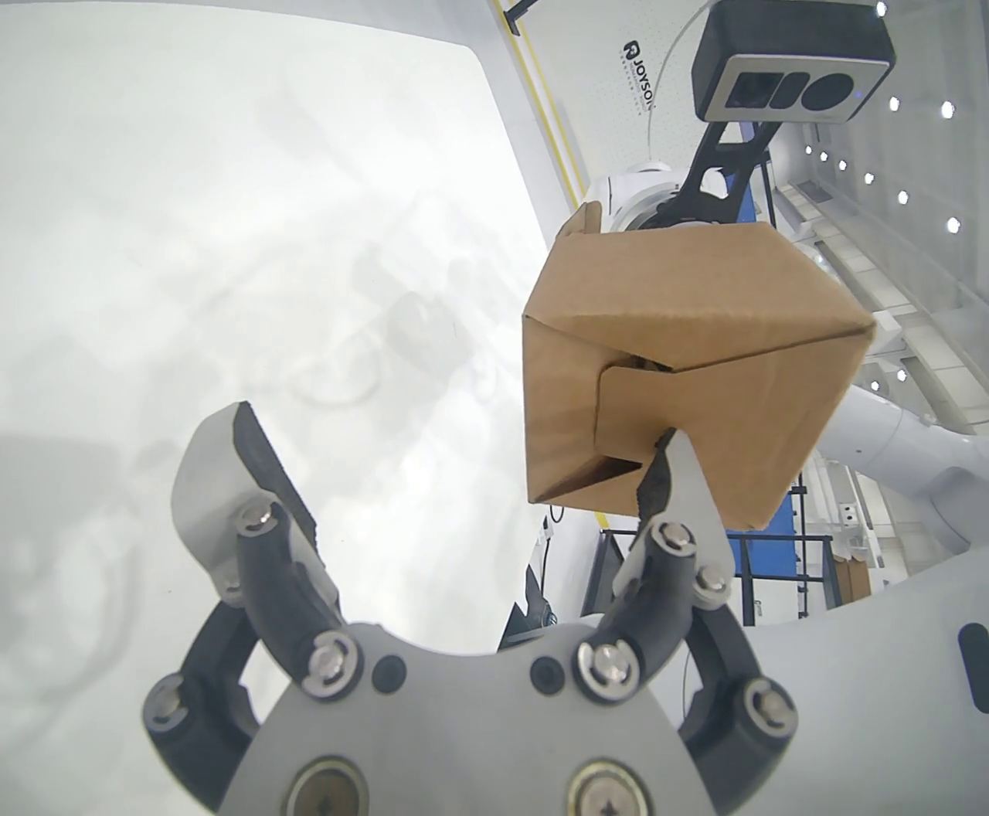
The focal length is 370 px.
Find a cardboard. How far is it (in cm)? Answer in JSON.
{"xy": [715, 332], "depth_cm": 9.1}
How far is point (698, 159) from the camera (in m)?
0.194
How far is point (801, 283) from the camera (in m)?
0.093
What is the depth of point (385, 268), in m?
0.330
